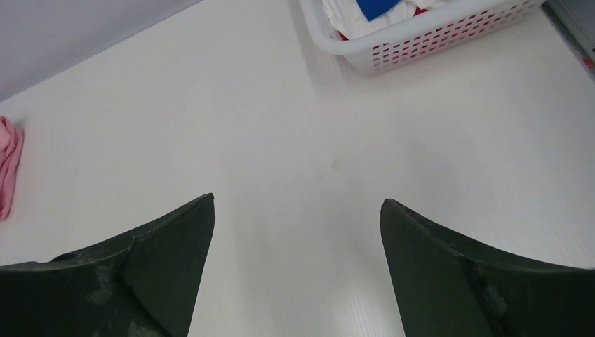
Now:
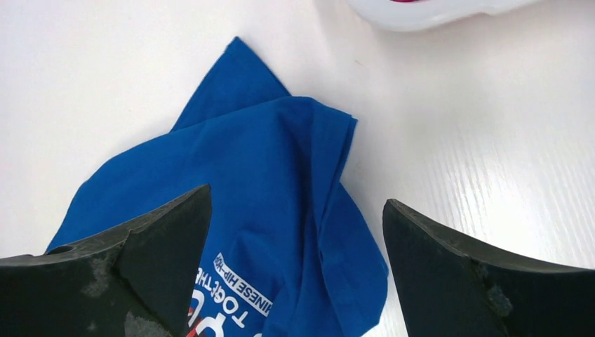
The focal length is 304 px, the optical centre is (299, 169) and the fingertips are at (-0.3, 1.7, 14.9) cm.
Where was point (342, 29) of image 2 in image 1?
[325, 77]
